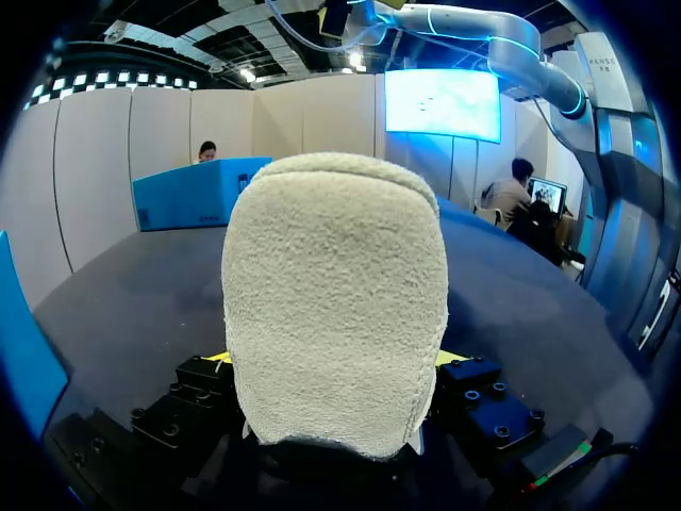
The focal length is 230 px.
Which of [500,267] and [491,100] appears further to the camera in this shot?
[491,100]

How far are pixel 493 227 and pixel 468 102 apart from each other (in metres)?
1.569

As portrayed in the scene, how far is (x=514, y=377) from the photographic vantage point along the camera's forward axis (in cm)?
11.0

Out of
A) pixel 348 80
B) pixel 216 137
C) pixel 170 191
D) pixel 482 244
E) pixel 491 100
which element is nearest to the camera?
pixel 482 244

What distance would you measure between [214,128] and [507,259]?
2819 mm

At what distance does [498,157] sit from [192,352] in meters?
2.433

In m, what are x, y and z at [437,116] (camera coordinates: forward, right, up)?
(1.475, 0.836, 1.213)

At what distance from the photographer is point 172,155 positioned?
170.9 centimetres

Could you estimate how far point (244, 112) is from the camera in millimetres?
2139

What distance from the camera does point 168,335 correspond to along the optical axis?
0.478 ft

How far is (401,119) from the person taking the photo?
66.56 inches

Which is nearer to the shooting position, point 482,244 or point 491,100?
point 482,244

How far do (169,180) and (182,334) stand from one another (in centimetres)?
40.7

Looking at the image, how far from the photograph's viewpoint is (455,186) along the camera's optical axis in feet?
6.271

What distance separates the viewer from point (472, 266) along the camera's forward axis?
0.900 ft

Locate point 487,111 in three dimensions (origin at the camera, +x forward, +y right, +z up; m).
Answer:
(1.183, 1.178, 1.179)

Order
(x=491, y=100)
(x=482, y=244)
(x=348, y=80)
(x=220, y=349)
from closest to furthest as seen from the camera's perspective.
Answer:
1. (x=220, y=349)
2. (x=482, y=244)
3. (x=491, y=100)
4. (x=348, y=80)

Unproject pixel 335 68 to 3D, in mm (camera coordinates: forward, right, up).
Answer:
(3904, -63, 4562)

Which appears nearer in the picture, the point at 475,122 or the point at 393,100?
the point at 475,122

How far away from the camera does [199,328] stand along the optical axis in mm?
161

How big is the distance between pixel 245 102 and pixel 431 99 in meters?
2.120

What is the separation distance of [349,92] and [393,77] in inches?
20.61

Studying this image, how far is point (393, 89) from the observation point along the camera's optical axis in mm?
1607
